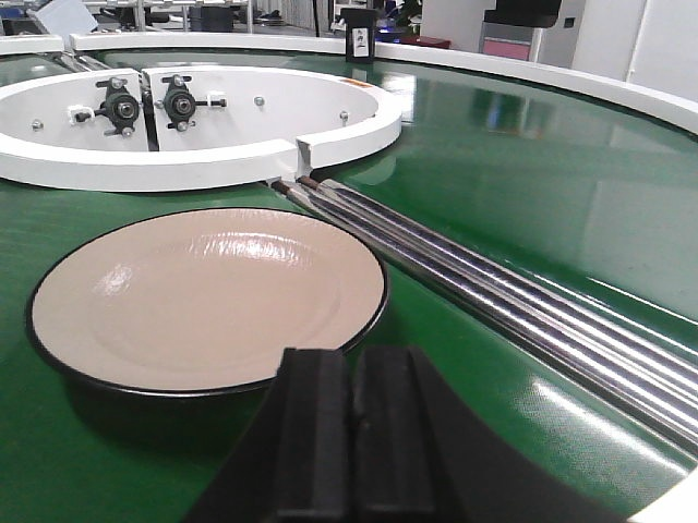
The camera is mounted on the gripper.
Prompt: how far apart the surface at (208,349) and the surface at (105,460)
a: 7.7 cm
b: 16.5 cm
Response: a

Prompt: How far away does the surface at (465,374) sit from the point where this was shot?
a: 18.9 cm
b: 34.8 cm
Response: b

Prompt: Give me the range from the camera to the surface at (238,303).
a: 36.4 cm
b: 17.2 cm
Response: a

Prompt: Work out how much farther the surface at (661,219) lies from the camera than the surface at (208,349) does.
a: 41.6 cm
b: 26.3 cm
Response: b

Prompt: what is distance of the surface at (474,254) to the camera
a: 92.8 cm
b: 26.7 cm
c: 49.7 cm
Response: c

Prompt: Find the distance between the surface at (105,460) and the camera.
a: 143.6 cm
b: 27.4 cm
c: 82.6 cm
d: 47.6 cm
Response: b

